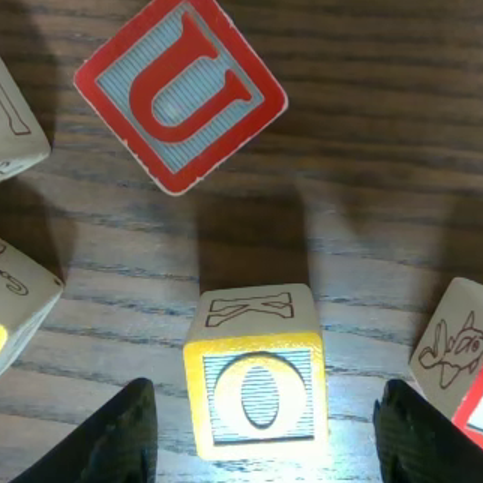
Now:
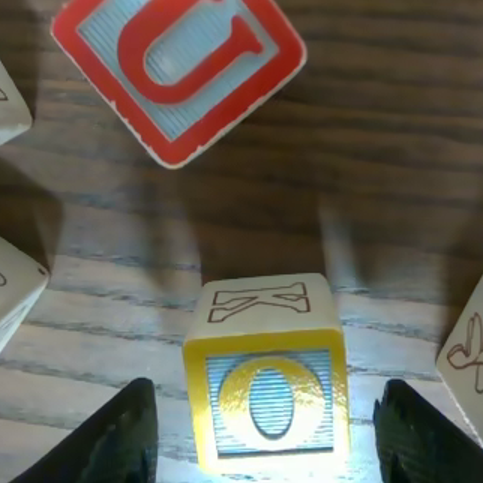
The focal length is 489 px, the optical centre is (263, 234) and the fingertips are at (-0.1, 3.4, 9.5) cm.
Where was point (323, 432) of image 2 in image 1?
[304, 422]
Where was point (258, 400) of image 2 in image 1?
[248, 394]
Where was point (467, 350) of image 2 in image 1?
[434, 351]
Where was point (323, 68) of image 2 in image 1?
[305, 105]
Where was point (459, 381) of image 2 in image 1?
[427, 379]
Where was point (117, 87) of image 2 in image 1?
[129, 128]
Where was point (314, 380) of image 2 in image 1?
[297, 376]
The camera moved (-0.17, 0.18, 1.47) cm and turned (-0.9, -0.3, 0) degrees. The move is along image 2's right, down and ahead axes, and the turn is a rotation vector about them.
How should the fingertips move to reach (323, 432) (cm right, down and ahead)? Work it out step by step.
In image 1: (304, 422)
Lens distortion: small
With the camera's turn undone = (304, 422) rotated by (0.9, 0.3, 0) degrees = (306, 413)
Parallax in y = 413 − 432 = -19 px
Pixels from centre = 413 − 234 = 179 px
Depth = (focal length × move down − pixels from centre × move ahead) / parallax = (489 × 0.18 − 179 × 1.47) / (-19) = (88.02 − 263.13) / (-19) = -175.11 / (-19) = 9.2 cm
Right of the camera = (x − centre x) × depth / focal length = (323 − 263) × 9.2 / 489 = 1.1 cm
Down from the camera = (y − centre y) × depth / focal length = (432 − 234) × 9.2 / 489 = 3.7 cm
Offset = (right, down, depth) − fingertips = (1.1, 3.7, 9.2) − (-0.1, 3.4, 9.5) = (1.2, 0.3, -0.3) cm
Would closing now pinch that exact spot? yes
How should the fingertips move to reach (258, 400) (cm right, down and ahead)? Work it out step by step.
In image 1: (248, 394)
Lens distortion: small
With the camera's turn undone = (248, 394) rotated by (0.9, 0.3, 0) degrees = (251, 386)
Parallax in y = 386 − 400 = -14 px
Pixels from centre = 386 − 234 = 152 px
Depth = (focal length × move down − pixels from centre × move ahead) / parallax = (489 × 0.18 − 152 × 1.47) / (-14) = (88.02 − 223.44) / (-14) = -135.42 / (-14) = 9.7 cm
Right of the camera = (x − centre x) × depth / focal length = (258 − 263) × 9.7 / 489 = -0.1 cm
Down from the camera = (y − centre y) × depth / focal length = (400 − 234) × 9.7 / 489 = 3.3 cm
Offset = (right, down, depth) − fingertips = (-0.1, 3.3, 9.7) − (-0.1, 3.4, 9.5) = (0.0, -0.1, 0.2) cm
Would closing now pinch that exact spot? yes
